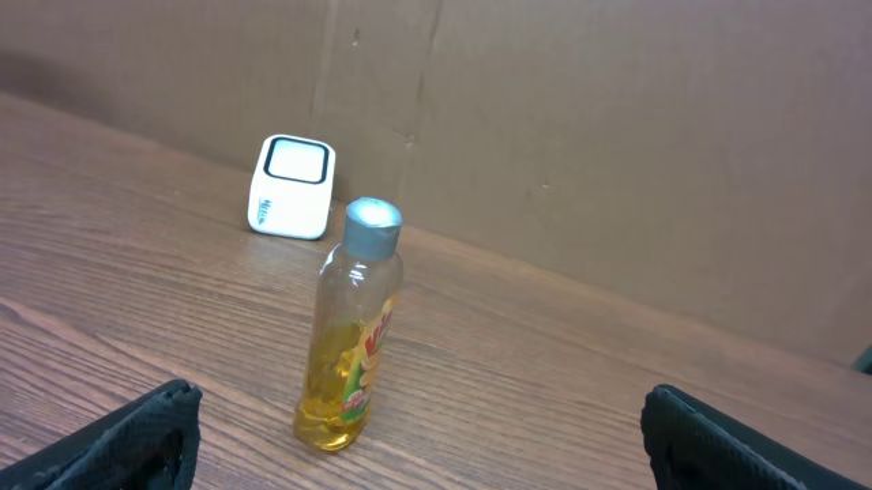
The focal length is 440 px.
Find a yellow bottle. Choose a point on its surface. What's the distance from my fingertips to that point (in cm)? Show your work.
Where the fingertips would meet: at (431, 405), depth ≈ 9.5 cm
Yellow bottle: at (361, 271), depth ≈ 24.0 cm
Ahead = object depth − fingertip depth = 24.0 − 9.5 = 14.5 cm
Right of the fingertips ≈ -3.8 cm
Down from the fingertips ≈ -1.9 cm
Total distance = √(ahead² + right² + down²) = √(14.5² + (-3.8)² + (-1.9)²) = 15.1 cm
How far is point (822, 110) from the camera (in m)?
0.493
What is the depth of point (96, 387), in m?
0.285
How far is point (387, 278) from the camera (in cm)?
24.8
